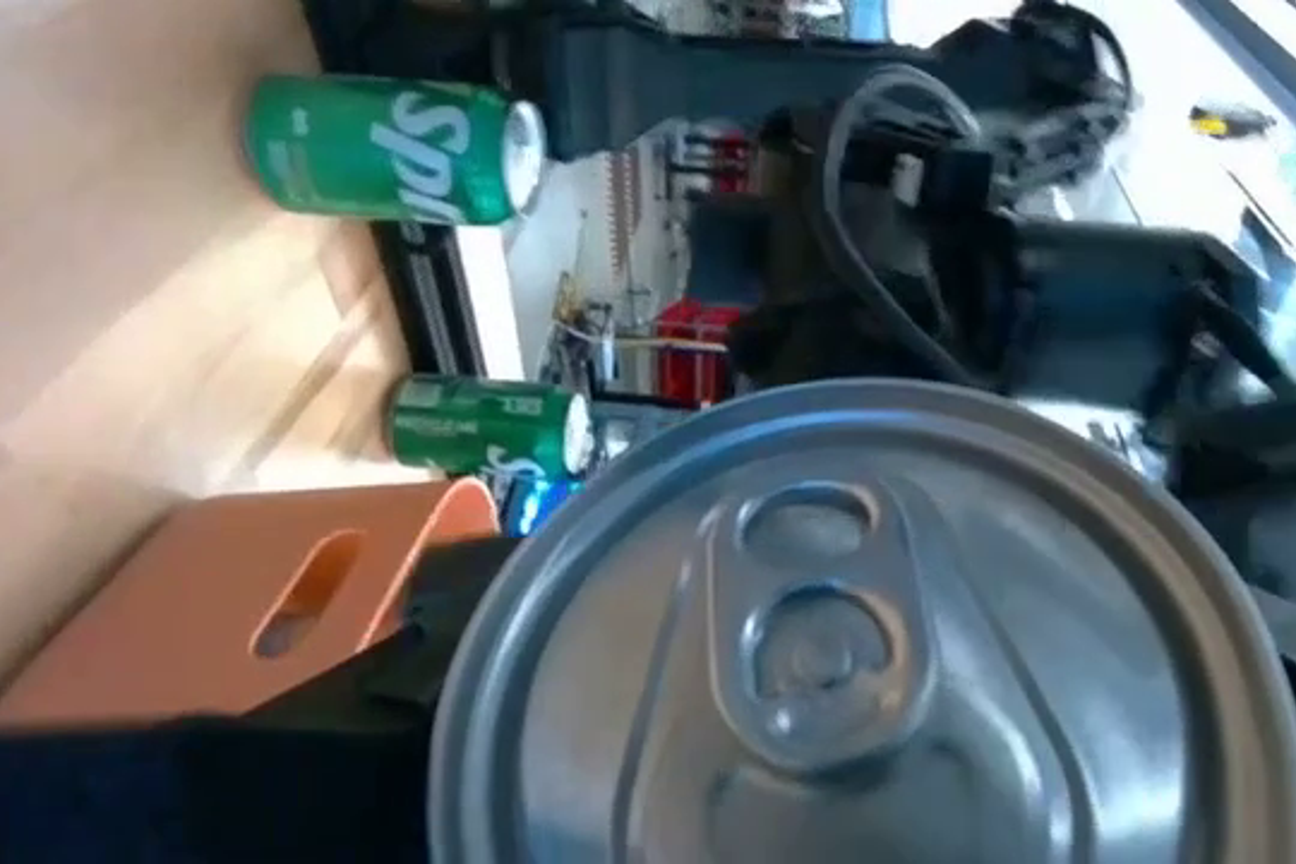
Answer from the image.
**Question:** open gripper how much for the green can at (370, 147)?
A: 9 cm B: 13 cm C: 6 cm
**Answer:** C

